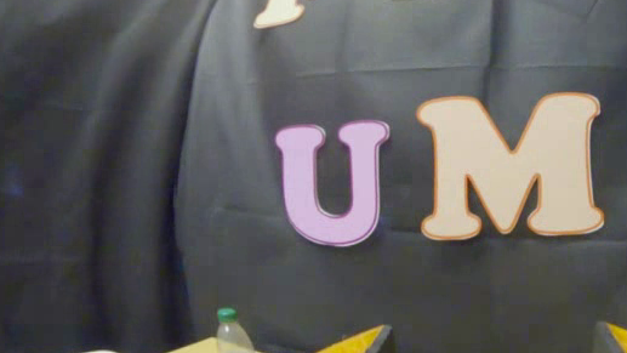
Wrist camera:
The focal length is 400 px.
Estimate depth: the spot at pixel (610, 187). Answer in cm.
51.0 centimetres or so.
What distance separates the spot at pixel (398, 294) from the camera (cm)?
The camera is 74.3 centimetres from the spot at pixel (398, 294).
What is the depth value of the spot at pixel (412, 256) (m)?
Somewhere near 0.727 metres.
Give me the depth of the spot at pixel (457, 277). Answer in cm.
I'd say 67.1 centimetres.
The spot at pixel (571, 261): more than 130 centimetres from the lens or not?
no
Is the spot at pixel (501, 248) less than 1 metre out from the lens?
yes
